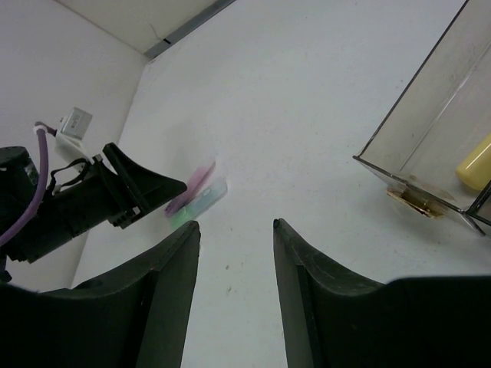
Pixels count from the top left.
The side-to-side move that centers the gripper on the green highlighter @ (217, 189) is 35 millimeters left.
